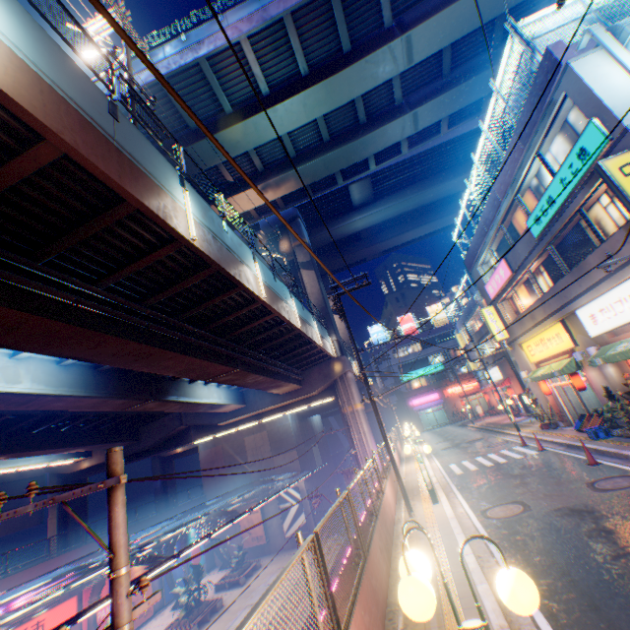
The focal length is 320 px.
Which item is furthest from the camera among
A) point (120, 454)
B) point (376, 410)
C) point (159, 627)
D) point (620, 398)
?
point (159, 627)

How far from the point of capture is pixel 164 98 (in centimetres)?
1955

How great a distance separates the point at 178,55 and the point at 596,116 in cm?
2085

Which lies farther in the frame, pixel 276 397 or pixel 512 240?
pixel 276 397

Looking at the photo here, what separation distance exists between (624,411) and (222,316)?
55.5 feet

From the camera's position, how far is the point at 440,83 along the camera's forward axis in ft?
75.6

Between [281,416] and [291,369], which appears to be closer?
[291,369]

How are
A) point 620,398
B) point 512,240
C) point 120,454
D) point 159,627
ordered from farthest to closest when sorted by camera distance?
point 159,627, point 512,240, point 620,398, point 120,454

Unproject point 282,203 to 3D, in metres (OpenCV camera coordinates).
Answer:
(-3.16, -10.70, 30.17)

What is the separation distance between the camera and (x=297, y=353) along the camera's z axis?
23.7 meters

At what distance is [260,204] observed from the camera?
27516mm

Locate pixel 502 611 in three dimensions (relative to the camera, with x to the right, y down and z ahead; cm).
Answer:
(320, 507, 538)

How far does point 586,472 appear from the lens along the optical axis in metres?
10.9

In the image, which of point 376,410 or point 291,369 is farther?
point 291,369

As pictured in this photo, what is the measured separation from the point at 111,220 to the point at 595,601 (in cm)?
1178

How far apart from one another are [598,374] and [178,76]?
27288 mm

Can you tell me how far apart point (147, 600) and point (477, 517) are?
958 centimetres

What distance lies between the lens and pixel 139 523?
1084 inches

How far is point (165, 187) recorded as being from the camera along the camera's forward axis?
863 centimetres

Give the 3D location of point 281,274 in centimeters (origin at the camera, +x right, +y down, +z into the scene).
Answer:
(-473, -569, 4388)

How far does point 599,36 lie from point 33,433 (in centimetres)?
3470

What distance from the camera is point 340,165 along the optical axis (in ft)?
85.5

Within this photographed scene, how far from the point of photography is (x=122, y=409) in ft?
58.3
